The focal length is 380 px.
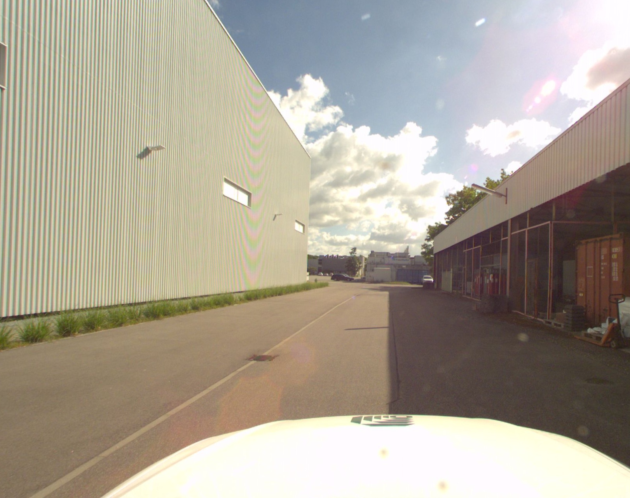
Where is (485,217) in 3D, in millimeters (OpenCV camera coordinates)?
(8942, -1651, 18618)

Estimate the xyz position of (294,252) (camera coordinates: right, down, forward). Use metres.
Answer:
(-1.69, 0.45, 37.86)

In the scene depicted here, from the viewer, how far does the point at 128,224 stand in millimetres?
14818

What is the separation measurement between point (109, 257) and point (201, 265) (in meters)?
6.25

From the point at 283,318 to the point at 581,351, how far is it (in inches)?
365

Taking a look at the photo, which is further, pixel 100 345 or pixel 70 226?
pixel 70 226

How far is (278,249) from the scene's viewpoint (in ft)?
107

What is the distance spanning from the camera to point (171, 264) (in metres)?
17.4

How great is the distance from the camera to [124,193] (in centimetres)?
1461

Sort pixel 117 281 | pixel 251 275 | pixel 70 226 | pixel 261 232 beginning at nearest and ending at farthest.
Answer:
pixel 70 226 → pixel 117 281 → pixel 251 275 → pixel 261 232

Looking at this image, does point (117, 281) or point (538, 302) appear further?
point (117, 281)

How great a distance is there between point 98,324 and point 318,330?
526 cm

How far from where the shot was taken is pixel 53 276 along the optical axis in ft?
38.9

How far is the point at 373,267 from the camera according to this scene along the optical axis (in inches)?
2985

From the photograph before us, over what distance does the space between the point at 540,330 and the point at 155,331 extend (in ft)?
32.8

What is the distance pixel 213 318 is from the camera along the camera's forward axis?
1300 cm

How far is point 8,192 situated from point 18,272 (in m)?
1.96

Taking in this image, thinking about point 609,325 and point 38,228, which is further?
point 38,228

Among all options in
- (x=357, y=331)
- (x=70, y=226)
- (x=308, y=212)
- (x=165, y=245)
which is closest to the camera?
(x=357, y=331)

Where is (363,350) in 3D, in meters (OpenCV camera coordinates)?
(1.04, 2.08, 7.68)

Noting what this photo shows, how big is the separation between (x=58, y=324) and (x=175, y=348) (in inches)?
108

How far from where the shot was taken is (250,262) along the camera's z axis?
26.4m

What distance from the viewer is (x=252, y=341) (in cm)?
913
